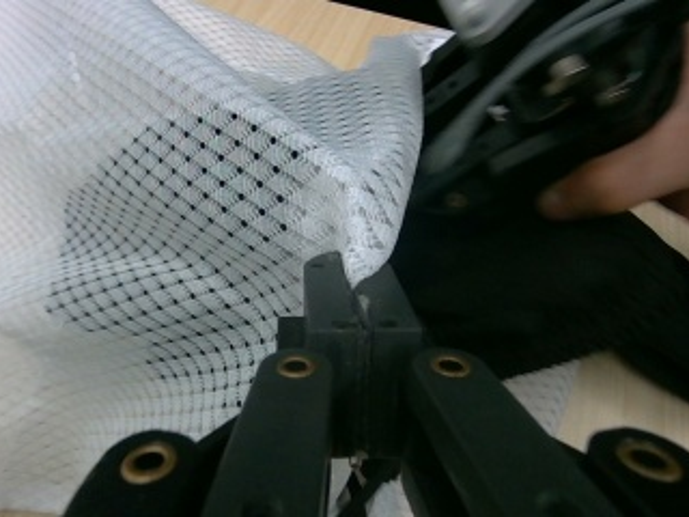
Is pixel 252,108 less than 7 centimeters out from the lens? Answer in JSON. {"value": false}
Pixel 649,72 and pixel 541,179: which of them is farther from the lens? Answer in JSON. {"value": "pixel 541,179"}
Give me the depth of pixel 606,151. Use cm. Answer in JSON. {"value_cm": 16.9}
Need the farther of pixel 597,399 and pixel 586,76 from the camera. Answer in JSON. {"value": "pixel 597,399"}
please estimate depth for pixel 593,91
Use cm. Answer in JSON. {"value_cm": 15.6}
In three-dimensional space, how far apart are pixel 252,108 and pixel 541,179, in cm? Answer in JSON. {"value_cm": 10.9}
